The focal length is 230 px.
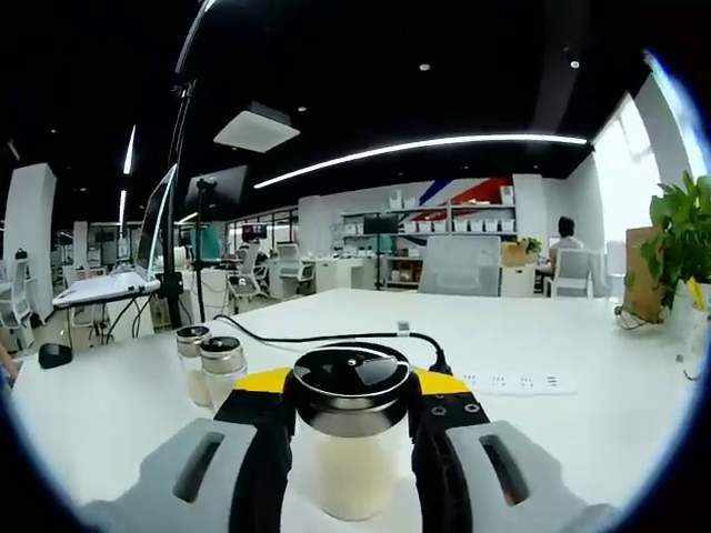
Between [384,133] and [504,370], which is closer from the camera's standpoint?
[504,370]

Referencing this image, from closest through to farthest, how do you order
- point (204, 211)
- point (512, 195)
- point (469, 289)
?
point (469, 289)
point (204, 211)
point (512, 195)

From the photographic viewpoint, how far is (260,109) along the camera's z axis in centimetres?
224.2

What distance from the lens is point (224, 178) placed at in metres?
1.56

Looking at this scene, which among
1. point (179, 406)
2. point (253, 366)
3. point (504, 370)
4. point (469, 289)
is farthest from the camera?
point (469, 289)

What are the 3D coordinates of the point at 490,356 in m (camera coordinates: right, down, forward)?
(0.222, 0.149, 0.311)

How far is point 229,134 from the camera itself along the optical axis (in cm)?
249.0

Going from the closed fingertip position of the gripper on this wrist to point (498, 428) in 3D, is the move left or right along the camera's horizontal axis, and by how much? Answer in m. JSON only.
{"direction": "right", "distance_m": 0.033}

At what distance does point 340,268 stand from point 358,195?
2567 mm

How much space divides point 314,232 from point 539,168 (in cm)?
525.2

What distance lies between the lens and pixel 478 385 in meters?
0.24

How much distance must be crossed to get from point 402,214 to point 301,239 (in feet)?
7.74

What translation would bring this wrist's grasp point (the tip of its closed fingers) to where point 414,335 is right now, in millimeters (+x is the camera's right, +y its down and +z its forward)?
(69, 36, 160)

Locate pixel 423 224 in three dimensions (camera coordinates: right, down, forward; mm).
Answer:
(1510, -872, 4821)

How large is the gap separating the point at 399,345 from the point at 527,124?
4.06 m

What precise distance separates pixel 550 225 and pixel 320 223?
16.568ft

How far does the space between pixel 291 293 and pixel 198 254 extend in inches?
92.51

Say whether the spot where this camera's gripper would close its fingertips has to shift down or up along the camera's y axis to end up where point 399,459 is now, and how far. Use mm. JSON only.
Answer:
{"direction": "down", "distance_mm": 109}

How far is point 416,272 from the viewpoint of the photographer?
4.84 meters

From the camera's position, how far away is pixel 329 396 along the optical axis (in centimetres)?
7.9

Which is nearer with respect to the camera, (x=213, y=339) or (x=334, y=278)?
(x=213, y=339)

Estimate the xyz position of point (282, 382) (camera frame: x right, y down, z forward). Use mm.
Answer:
(-30, 49, 87)

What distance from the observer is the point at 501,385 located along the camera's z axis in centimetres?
22.7

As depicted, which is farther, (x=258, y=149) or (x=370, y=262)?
(x=370, y=262)

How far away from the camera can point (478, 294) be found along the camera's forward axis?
107.1 cm

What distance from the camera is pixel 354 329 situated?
1.647 ft

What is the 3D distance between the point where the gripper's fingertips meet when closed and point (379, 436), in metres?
0.12
